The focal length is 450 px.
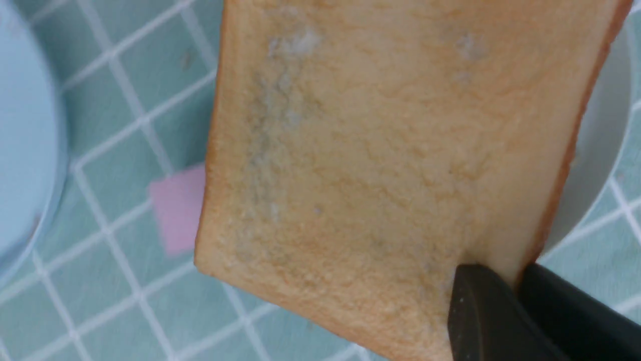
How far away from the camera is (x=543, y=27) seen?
10.3cm

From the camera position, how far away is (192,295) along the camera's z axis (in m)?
0.254

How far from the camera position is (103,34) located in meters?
0.259

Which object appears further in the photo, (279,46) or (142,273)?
(142,273)

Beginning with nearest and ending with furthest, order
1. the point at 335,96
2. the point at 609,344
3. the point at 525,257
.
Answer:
the point at 609,344 < the point at 525,257 < the point at 335,96

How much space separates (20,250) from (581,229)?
30.7 centimetres

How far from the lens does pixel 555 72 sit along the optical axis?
0.103 metres

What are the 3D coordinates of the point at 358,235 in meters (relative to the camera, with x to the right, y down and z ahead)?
(0.010, 0.014, 0.127)

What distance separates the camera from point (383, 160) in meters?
0.124

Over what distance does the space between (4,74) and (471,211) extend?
0.267 meters

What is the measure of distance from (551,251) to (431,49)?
153mm

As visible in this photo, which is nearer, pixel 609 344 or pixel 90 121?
pixel 609 344

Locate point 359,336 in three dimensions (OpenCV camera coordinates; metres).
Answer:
(0.010, 0.042, 0.127)

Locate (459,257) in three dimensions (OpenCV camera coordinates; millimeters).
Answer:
(34, 18, 115)

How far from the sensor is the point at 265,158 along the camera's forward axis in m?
0.135

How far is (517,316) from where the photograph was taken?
94 mm

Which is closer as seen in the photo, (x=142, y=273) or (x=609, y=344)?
(x=609, y=344)

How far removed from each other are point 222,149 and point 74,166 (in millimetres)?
167

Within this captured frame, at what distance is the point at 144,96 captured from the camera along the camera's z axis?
0.840 ft

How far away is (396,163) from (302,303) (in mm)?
49

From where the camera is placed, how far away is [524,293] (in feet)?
0.339

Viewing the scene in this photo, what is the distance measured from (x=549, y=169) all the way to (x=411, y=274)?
0.140ft

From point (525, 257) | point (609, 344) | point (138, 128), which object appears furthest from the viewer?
point (138, 128)
